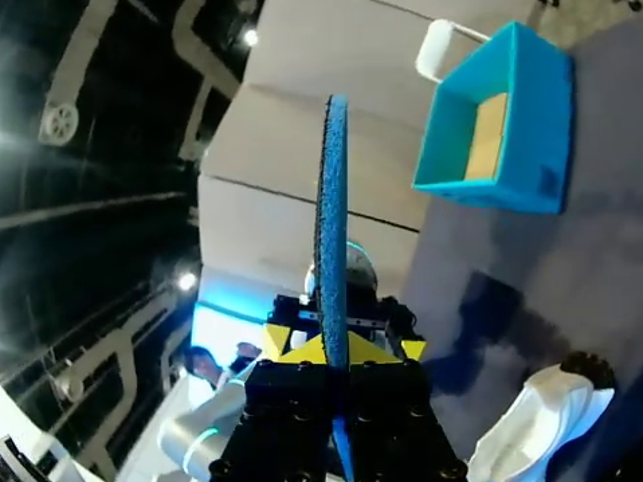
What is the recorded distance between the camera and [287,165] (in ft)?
5.457

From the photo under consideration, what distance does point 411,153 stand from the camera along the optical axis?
1.742 meters

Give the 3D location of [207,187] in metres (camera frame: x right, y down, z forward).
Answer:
(-0.724, -0.332, 1.663)

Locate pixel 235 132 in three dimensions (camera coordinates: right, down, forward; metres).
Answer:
(-0.561, -0.692, 1.668)

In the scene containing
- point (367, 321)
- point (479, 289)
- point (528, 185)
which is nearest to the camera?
point (367, 321)

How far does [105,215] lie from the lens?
3085 mm

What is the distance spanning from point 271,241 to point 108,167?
2.941 m

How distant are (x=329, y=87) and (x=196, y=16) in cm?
380.4

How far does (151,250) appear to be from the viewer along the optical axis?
4264 millimetres

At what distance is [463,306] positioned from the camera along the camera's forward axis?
545 mm

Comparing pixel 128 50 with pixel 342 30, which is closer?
pixel 342 30

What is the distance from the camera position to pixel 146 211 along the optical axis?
13.119 feet

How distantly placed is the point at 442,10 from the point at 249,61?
137.7cm

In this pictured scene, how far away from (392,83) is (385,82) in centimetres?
4.6

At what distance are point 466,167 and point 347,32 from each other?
144.3cm

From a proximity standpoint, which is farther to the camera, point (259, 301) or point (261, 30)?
point (259, 301)

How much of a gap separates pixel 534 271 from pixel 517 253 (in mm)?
62

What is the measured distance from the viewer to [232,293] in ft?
6.898

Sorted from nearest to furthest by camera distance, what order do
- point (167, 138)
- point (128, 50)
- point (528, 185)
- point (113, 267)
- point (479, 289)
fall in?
point (528, 185)
point (479, 289)
point (128, 50)
point (113, 267)
point (167, 138)

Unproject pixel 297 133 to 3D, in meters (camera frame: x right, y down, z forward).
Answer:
(-0.159, -0.679, 1.701)

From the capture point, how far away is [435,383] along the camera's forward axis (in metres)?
0.555

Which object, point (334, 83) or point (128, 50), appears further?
point (128, 50)

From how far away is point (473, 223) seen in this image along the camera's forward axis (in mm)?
586
